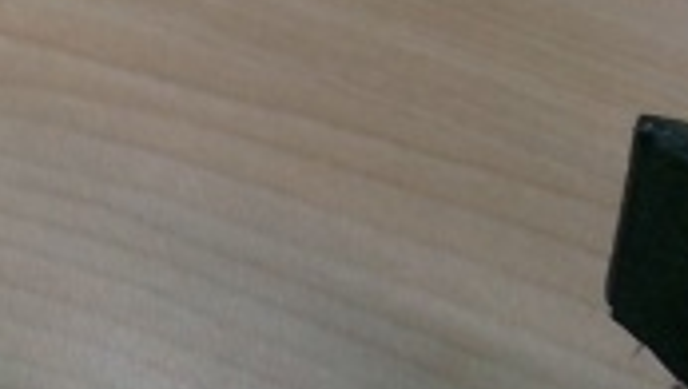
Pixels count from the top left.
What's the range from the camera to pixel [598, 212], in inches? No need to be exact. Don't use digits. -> Six inches
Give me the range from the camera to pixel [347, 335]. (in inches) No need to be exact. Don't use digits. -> Six inches
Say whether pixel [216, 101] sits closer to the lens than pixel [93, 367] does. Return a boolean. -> False
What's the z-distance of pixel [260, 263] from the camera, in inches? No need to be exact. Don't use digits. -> Six inches
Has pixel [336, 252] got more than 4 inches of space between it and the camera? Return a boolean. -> True
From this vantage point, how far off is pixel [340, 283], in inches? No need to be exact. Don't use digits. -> Six inches
